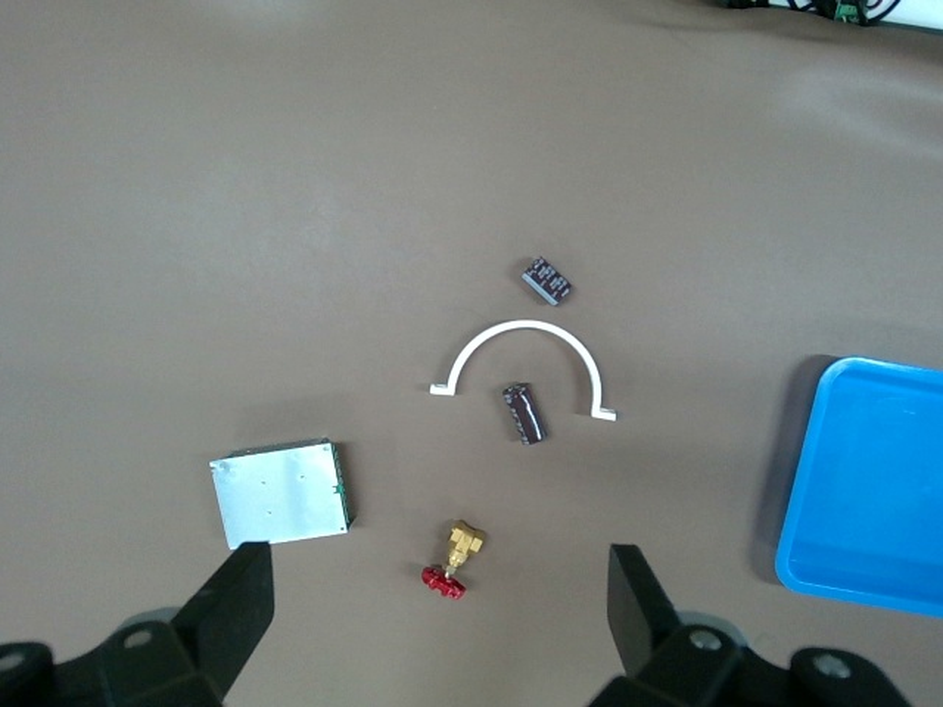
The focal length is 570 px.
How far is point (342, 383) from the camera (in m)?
0.62
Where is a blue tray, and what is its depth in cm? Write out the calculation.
Position in the image: (862, 529)
Opposite edges: (856, 601), (898, 364)
Size in the image = √((898 - 856)² + (601 - 364)²) = 241 px
True size ≈ 26.0 cm
Distance = focal length · true size / size in the image = 570 · 26.0 / 241 = 61.5 cm
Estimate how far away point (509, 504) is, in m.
0.64
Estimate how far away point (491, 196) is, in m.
0.60
